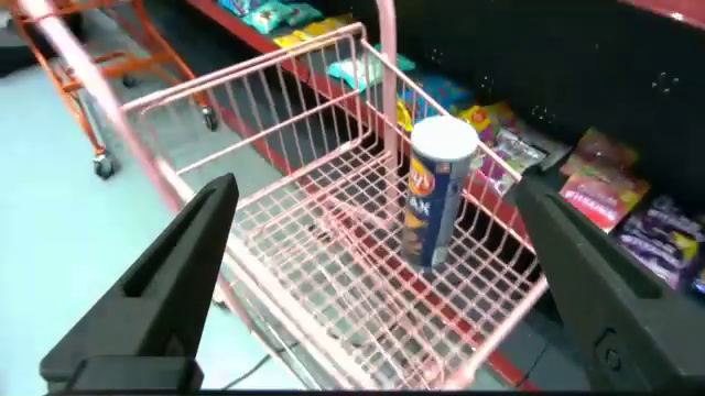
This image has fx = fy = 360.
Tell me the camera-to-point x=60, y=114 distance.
162.4 cm or so.
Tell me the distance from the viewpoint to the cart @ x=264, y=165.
Looks like 138.0 cm.
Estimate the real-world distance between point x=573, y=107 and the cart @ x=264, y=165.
They're about 101.9 cm apart.
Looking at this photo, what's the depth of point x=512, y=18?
I'd estimate 78.3 cm.
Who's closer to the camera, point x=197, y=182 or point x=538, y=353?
That would be point x=538, y=353.
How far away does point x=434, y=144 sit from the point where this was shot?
35.4 cm or so.
